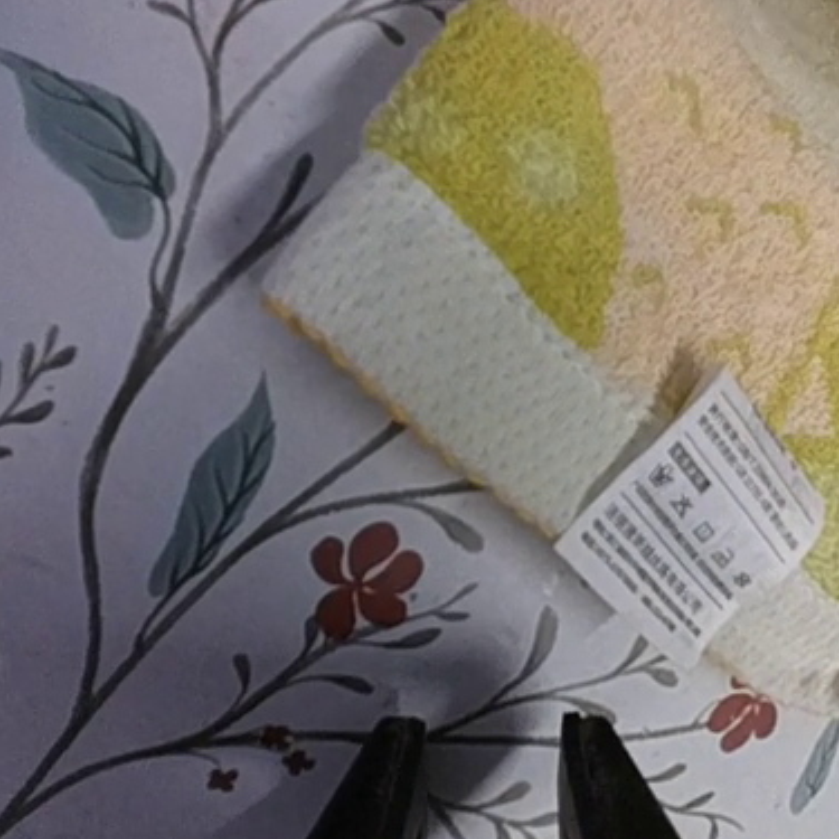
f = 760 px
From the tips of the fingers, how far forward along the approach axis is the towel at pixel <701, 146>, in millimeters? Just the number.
41
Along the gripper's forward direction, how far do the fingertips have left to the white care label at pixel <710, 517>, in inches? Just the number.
0.6
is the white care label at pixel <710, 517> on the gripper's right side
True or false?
True.
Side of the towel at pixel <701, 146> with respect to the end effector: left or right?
right
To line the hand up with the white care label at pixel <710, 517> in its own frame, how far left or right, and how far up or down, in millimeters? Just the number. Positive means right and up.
(28, 28)
